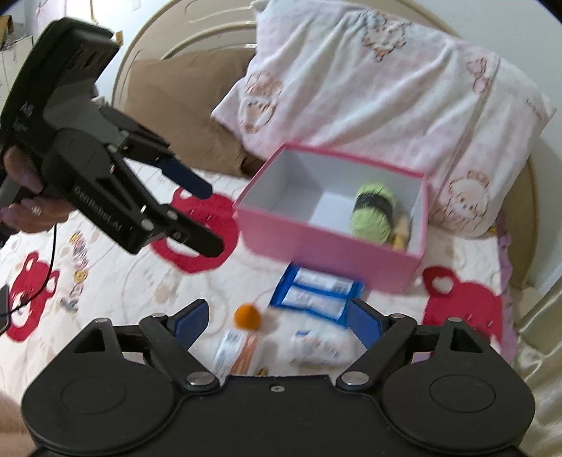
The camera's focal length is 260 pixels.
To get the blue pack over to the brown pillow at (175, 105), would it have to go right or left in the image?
Left
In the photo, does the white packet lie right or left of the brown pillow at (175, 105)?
Right
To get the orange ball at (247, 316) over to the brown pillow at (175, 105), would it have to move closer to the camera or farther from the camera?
Farther
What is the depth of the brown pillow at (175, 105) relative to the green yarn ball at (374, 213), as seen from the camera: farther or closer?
Farther
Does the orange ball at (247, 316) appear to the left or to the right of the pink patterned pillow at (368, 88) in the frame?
Left
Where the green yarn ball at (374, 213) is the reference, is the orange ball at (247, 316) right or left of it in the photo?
Left
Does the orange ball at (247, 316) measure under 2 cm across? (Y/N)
N
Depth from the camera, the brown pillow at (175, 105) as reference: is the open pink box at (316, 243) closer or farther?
Closer
